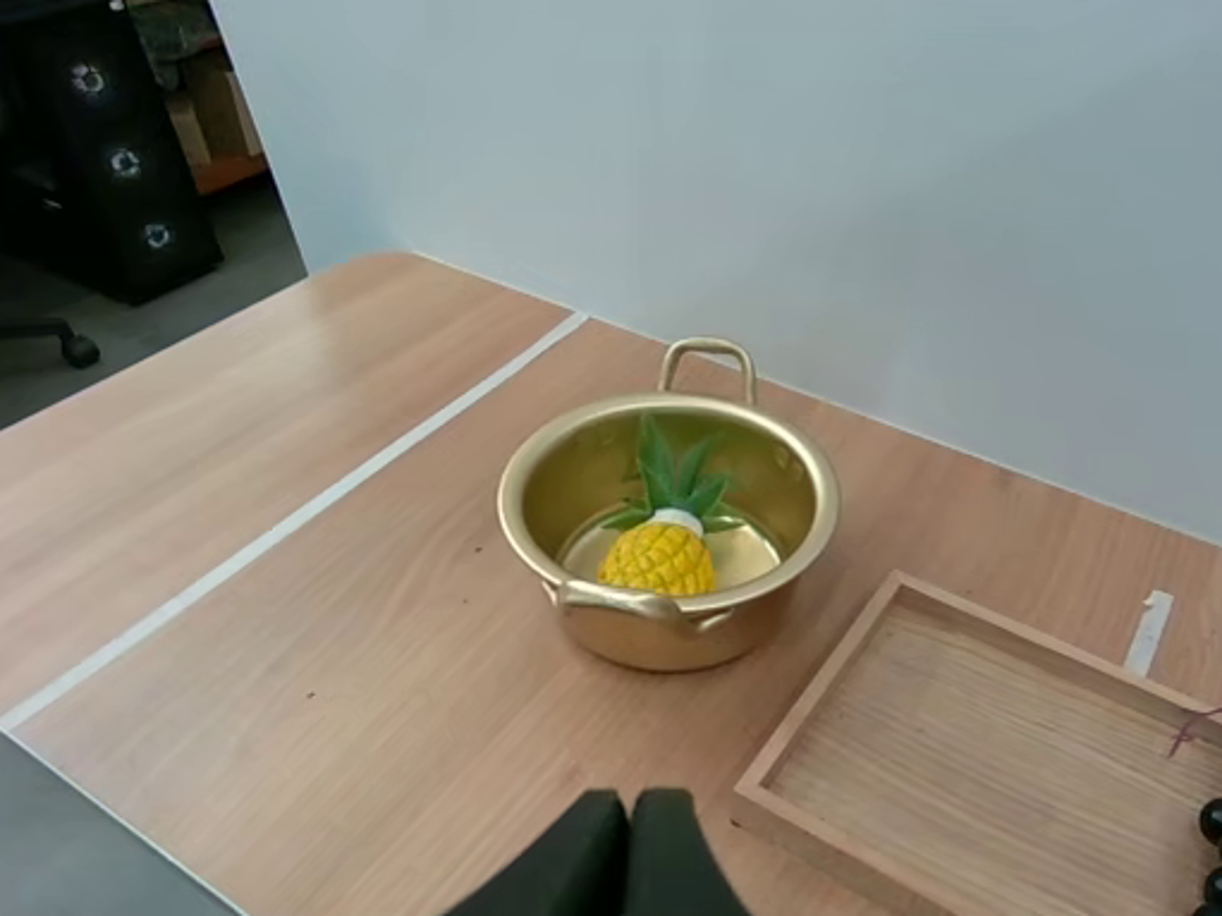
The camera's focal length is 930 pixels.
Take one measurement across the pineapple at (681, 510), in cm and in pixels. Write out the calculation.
Real size ≈ 5.8 cm
Endpoints: (627, 500), (726, 520)
Apparent size = √((726 − 627)² + (520 − 500)²) = 101 px
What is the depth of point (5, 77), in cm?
178.3
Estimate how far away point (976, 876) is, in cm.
38.4
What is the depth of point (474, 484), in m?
0.563
